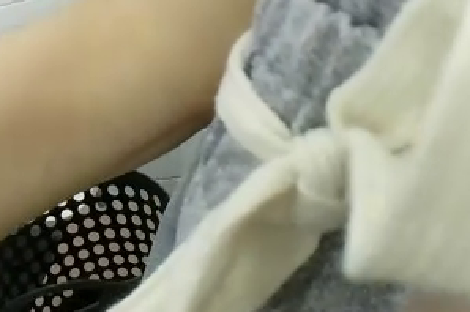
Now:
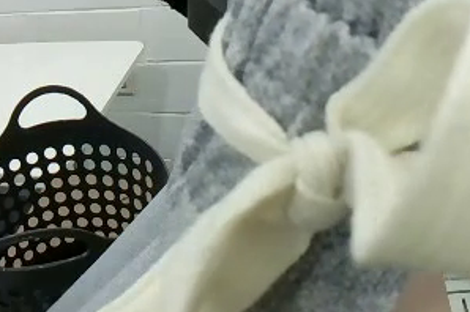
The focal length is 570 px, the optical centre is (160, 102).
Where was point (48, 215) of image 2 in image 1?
[69, 262]
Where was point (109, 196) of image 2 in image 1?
[126, 233]
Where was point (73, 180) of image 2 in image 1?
[88, 223]
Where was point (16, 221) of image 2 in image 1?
[39, 271]
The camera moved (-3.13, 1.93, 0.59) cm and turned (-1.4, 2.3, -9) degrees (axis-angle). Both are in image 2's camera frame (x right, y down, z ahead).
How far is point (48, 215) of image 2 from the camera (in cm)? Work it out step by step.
In image 1: (69, 262)
Lens distortion: too large to triangulate
Estimated depth ≈ 69.2 cm
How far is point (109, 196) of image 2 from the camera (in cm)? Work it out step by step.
In image 1: (126, 233)
Lens distortion: small
Without the rotation = (126, 233) rotated by (1.4, -2.3, 9) degrees = (84, 210)
Shift in x = 84 − 109 = -25 px
Pixels from centre = 84 − 160 = -76 px
Depth = (focal length × move right − pixels from centre × move ahead) ÷ shift = (570 × (-3.13) − (-76) × 0.59) ÷ (-25) = (-1784.1 − (-44.84)) ÷ (-25) = -1739.26 ÷ (-25) = 69.6 cm
